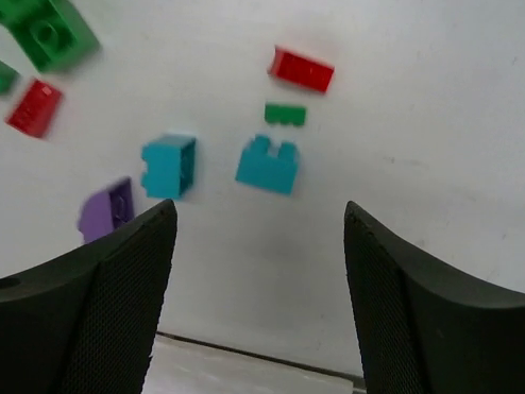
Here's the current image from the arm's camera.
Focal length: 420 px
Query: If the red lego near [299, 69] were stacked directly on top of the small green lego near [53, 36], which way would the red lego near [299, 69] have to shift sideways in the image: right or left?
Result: Left
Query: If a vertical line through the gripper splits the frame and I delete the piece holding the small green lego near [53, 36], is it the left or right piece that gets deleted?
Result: Left
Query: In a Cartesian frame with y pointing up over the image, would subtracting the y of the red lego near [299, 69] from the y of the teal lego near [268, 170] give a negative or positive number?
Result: Negative
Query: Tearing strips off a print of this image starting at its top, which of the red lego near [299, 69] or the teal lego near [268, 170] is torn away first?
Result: The red lego
